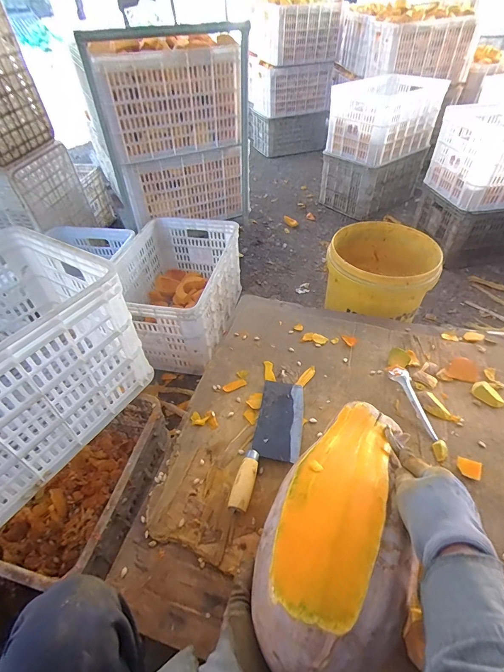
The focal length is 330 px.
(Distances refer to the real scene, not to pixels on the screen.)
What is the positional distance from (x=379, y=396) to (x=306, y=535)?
1.261 ft

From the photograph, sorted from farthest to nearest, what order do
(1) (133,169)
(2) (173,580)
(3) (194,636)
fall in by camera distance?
(1) (133,169), (2) (173,580), (3) (194,636)

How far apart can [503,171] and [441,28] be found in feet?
3.726

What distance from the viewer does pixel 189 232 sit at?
1.492m

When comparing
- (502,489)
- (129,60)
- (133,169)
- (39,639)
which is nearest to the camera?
(39,639)

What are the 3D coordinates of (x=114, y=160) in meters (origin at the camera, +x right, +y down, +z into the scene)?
(-0.577, -0.735, 1.387)

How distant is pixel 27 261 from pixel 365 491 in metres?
0.874

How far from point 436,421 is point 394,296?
0.366 m

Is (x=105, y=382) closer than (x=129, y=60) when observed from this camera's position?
Yes

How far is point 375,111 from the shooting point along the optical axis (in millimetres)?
1521

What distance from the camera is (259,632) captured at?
32.4 centimetres

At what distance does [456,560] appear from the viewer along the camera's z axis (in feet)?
0.979

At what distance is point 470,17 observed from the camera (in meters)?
1.695

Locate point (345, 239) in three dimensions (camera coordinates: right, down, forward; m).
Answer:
(0.302, -0.310, 1.067)

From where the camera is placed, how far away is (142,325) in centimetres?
105.1

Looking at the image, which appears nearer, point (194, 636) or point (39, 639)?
point (39, 639)

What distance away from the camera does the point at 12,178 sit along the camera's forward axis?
209.9 cm

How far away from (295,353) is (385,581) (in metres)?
0.470

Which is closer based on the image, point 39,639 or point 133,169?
point 39,639

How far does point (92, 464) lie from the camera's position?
2.577 ft

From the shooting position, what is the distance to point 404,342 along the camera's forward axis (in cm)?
75.9

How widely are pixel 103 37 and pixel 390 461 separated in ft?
4.628

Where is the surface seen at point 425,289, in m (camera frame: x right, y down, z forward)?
(0.461, -0.125, 0.883)
